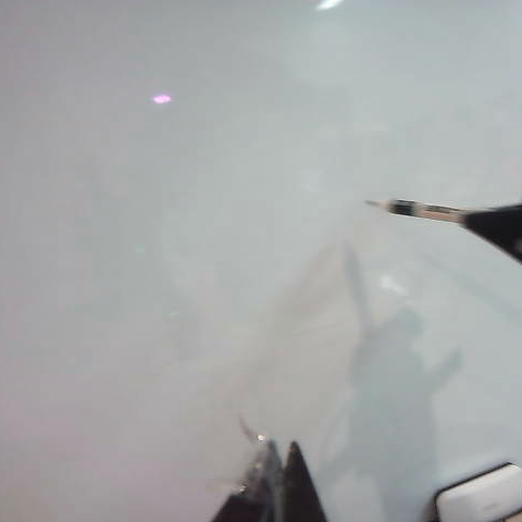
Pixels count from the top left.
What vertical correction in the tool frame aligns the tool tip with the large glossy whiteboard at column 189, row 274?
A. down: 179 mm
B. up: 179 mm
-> A
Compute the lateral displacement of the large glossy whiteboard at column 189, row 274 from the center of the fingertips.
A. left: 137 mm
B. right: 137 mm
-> A
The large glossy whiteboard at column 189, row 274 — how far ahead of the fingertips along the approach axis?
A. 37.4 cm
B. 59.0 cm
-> A
